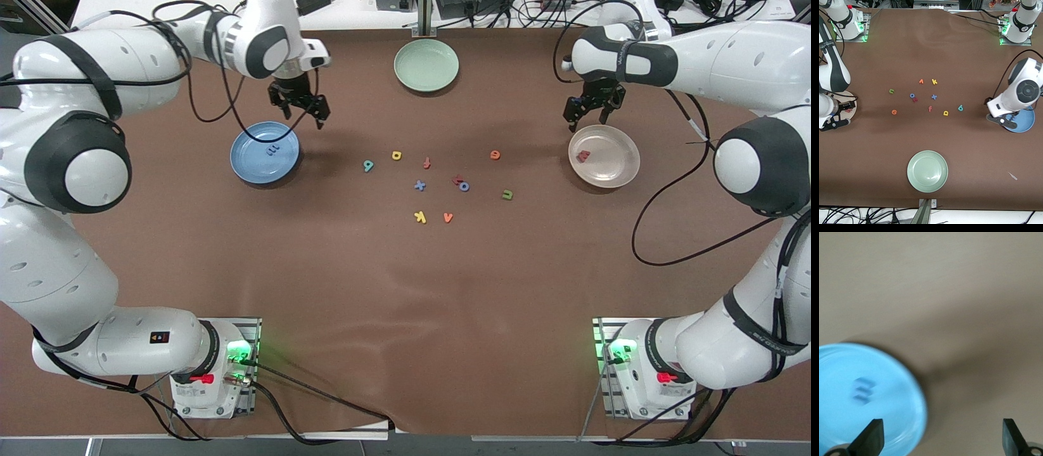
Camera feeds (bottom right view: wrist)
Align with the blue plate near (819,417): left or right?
Left.
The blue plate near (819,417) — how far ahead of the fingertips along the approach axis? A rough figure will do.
123 millimeters.
